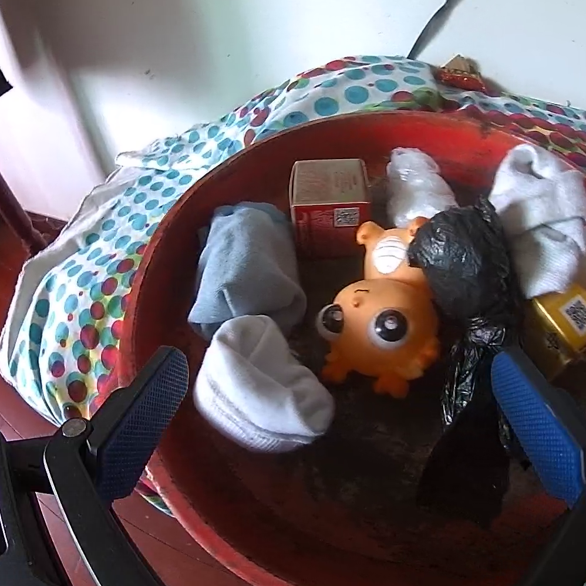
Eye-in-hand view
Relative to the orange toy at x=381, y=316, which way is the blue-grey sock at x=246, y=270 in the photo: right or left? left
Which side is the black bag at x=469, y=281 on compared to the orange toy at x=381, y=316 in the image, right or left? right
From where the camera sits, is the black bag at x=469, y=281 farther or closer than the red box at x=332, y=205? closer
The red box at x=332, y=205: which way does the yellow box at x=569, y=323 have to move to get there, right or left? left
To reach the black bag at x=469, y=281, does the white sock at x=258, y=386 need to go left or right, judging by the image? right
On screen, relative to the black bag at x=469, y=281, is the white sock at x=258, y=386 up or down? down
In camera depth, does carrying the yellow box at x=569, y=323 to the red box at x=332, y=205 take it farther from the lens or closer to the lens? farther
